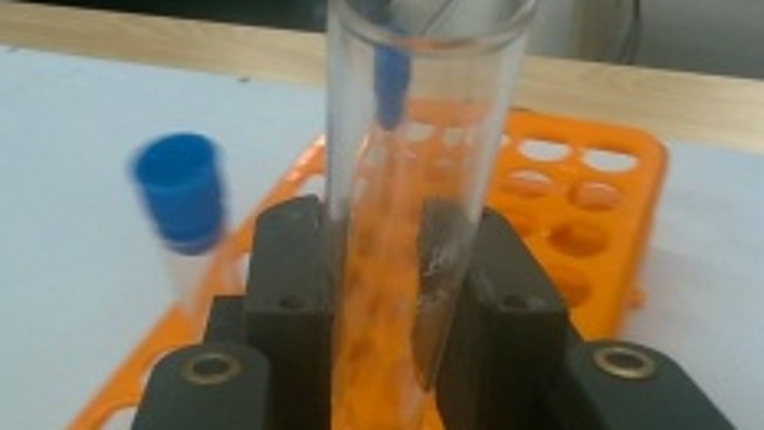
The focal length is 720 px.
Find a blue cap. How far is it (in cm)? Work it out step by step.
Location: (178, 162)
Edges: (166, 136), (204, 251)
Apparent span = sqrt((204 - 166)^2 + (251 - 136)^2) = 121 px
Physical span: about 2.3 cm
Depth = focal length * physical span / apparent span = 720 * 2.3 / 121 = 13.7 cm
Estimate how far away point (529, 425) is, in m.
0.082
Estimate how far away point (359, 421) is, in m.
0.094
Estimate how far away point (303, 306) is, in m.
0.080
